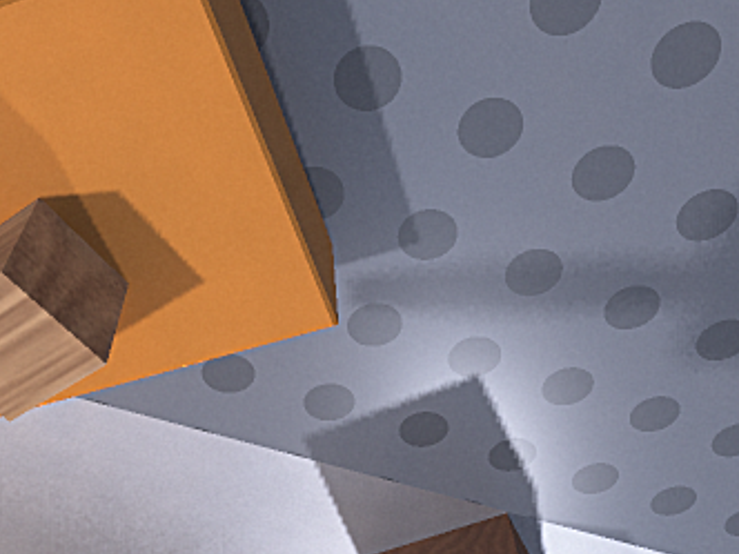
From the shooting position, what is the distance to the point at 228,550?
226 millimetres

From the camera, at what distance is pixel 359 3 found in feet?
0.46

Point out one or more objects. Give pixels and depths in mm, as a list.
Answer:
- block [21, 312]: 112 mm
- box [76, 123]: 118 mm

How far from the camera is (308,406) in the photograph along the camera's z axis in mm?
194

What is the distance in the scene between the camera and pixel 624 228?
0.563ft

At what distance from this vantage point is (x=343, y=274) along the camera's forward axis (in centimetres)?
17.3

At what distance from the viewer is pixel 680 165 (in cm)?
16.4

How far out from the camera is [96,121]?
0.12 meters

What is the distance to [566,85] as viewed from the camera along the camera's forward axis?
15.2cm
